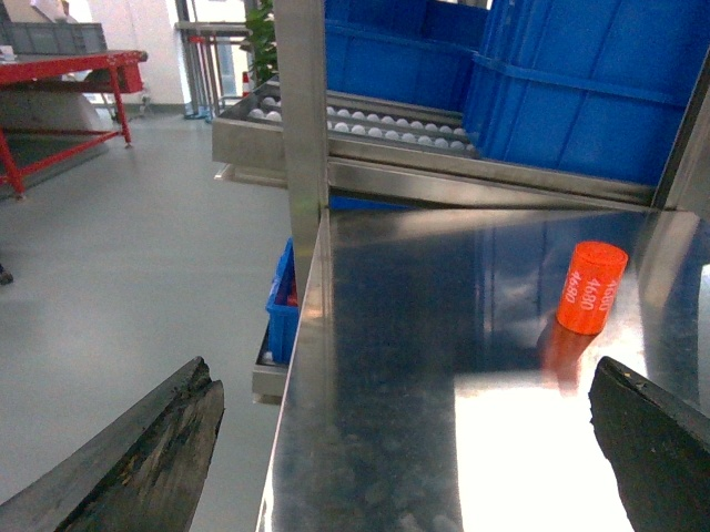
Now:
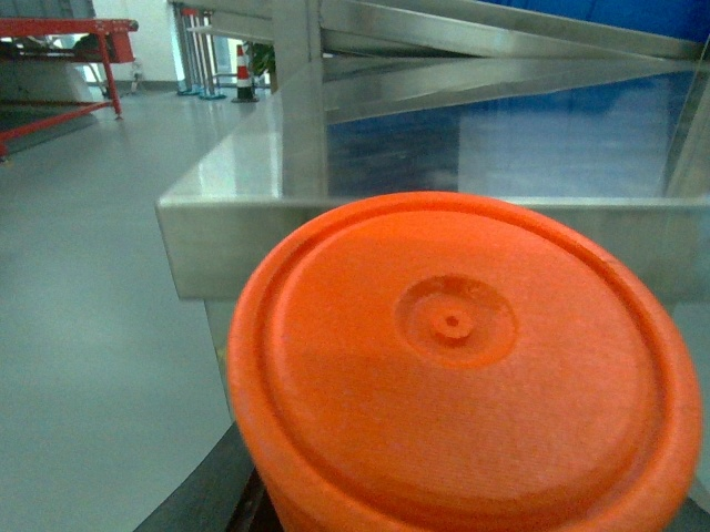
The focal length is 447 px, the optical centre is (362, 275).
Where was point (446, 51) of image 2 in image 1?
[433, 201]
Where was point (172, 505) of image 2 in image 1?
on the gripper
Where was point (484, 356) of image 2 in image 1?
out of view
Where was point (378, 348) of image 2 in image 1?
out of view
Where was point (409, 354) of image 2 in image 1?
out of view
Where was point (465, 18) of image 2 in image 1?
[450, 170]
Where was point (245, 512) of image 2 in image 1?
on the gripper
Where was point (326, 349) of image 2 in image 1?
out of view
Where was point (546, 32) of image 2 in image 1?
[520, 182]
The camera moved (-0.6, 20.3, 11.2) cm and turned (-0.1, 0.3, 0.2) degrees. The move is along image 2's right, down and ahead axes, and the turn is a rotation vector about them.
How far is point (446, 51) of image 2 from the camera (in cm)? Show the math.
Match in image 1: (433, 201)
Lens distortion: small
Corrected for the turn = (433, 201) rotated by (0.1, -0.3, -0.2) degrees = (430, 200)
Parallax in y = 200 - 51 = 149 px
Pixels from centre = 200 - 275 = -75 px
Depth = (focal length × move down - pixels from centre × move ahead) / parallax = (447 × 20.3 - (-75) × 11.2) / 149 = (9074.1 - (-840)) / 149 = 9914.1 / 149 = 66.5 cm
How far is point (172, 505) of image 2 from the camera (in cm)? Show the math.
Match in image 1: it moves with the camera, so can't triangulate
Depth by eye ≈ 6.5 cm
